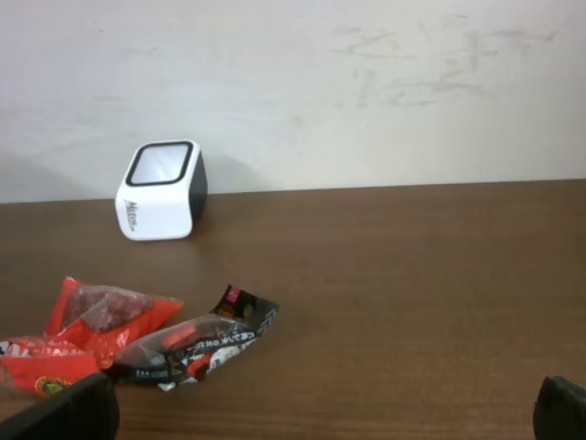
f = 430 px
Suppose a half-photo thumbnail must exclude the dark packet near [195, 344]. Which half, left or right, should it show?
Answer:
Right
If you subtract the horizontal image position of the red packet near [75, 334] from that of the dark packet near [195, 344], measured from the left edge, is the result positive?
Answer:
Yes
